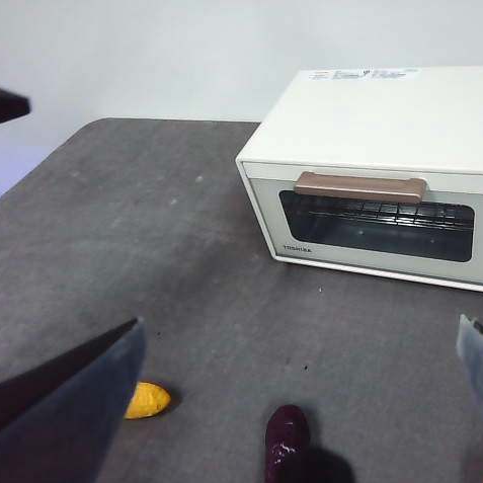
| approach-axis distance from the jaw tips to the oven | 32 cm. |
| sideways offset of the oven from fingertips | 11 cm to the right. |
